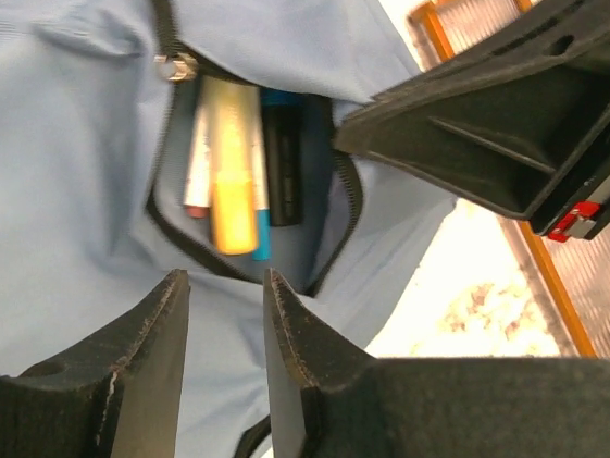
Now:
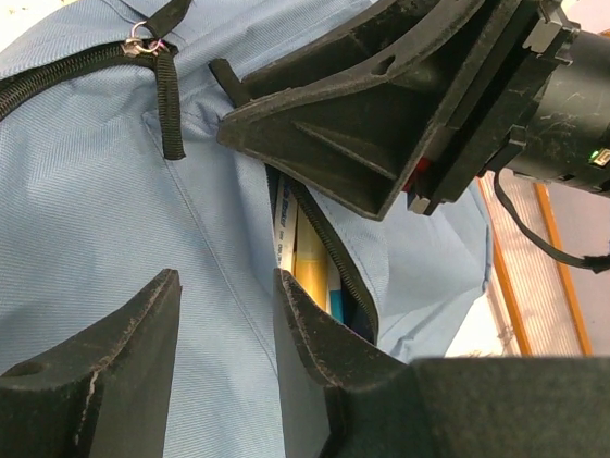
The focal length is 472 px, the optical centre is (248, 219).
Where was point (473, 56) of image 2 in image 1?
moved
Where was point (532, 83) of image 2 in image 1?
out of view
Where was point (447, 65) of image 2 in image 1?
moved
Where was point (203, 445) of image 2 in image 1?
hidden
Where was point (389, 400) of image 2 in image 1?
on the gripper
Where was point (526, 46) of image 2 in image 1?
out of view
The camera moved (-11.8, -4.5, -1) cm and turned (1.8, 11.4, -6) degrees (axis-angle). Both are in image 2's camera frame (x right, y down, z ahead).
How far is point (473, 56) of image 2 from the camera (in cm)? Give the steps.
In image 1: it moved, so can't triangulate
Depth ≈ 14.8 cm
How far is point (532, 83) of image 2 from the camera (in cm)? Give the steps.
In image 1: out of view, so can't triangulate
Depth ≈ 14.8 cm
